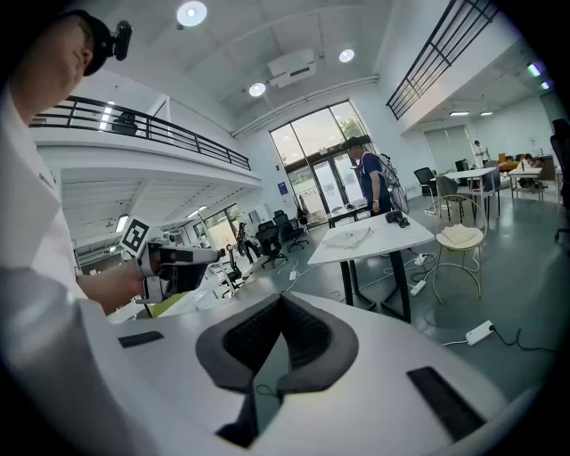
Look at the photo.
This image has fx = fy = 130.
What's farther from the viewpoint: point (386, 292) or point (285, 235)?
Point (285, 235).
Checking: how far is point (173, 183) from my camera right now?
Around 255 cm.
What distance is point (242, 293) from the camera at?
Around 250 cm.
